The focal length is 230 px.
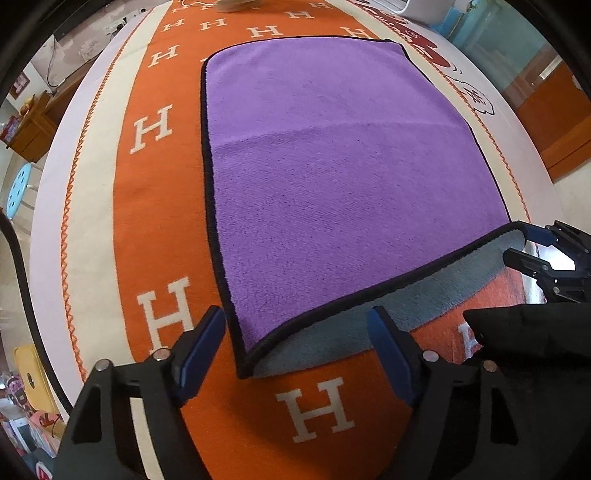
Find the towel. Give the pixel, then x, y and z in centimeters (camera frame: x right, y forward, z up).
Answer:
(332, 177), at (2.7, 15.3, 5.1)

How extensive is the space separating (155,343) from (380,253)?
165mm

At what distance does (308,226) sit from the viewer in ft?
0.474

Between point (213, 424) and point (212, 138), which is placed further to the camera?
point (212, 138)

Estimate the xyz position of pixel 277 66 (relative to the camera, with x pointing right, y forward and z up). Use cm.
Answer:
(-1.7, 17.8, 18.9)

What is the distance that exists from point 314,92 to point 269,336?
20.0cm

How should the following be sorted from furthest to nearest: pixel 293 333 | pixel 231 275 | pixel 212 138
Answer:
pixel 212 138 → pixel 231 275 → pixel 293 333

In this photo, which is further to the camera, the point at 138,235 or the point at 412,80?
the point at 412,80

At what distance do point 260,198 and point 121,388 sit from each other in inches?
5.25

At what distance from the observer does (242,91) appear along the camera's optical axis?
0.167 meters

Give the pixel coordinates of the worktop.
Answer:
(92,206)

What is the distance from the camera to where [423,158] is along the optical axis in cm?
16.5

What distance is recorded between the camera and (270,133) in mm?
158

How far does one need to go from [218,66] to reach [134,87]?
118 mm

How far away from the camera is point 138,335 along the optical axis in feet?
0.409

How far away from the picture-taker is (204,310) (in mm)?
133

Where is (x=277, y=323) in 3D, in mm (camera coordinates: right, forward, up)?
(-10, 130, -43)

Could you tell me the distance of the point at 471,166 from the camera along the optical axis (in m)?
0.171

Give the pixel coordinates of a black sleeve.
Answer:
(532, 332)

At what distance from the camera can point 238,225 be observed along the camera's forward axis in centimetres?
14.2
